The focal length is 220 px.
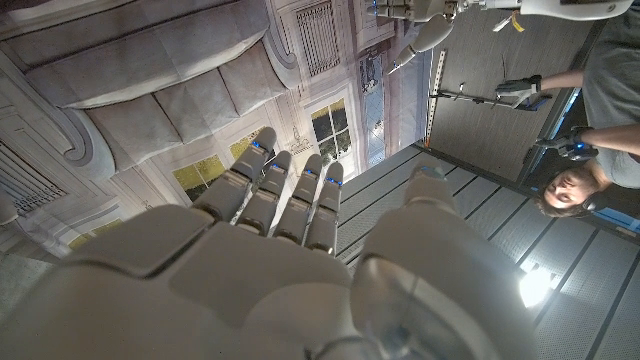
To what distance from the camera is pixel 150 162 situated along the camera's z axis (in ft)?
2.171

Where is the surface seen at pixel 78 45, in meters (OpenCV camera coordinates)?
(-0.539, -0.291, 0.494)

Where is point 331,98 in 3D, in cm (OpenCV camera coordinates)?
(4.1, -32.5, 88.3)

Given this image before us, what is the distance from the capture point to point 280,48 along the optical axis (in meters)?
0.715

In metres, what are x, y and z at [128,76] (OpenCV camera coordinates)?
(-0.481, -0.255, 0.555)

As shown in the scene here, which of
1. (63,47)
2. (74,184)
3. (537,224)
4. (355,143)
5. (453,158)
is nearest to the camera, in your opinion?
(63,47)

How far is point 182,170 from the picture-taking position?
0.708 m

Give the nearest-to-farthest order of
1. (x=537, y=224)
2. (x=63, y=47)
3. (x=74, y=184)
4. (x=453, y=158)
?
(x=63, y=47), (x=74, y=184), (x=537, y=224), (x=453, y=158)

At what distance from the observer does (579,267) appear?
46.89 inches

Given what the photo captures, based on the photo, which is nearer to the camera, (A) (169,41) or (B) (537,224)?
(A) (169,41)

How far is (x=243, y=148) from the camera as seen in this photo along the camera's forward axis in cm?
77.0

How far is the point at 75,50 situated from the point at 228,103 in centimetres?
32.6

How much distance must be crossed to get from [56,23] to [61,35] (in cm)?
2.0

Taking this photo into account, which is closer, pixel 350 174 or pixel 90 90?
pixel 90 90

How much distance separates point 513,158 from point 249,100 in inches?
83.79

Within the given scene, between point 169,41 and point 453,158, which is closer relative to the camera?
point 169,41

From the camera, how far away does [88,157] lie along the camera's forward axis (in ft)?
1.876

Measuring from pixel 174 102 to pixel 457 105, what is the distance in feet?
7.136

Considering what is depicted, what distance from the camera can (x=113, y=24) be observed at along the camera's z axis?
50.7 centimetres

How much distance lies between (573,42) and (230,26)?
195.7 cm

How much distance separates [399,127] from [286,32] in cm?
71.2

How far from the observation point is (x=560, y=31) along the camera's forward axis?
1.363m

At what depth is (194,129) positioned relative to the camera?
663 millimetres
